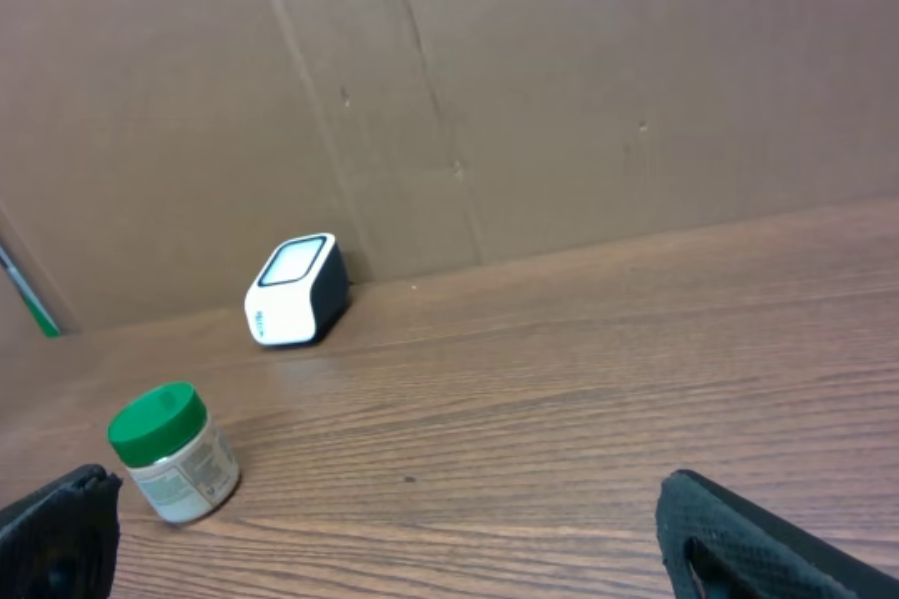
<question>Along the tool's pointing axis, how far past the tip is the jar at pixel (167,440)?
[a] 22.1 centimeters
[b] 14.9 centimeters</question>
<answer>a</answer>
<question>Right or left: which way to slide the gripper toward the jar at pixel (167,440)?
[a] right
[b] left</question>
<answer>b</answer>
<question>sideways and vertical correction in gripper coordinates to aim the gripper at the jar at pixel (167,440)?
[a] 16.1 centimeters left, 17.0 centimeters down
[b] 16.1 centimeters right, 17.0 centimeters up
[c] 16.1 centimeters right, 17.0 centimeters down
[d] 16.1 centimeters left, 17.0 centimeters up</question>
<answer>a</answer>
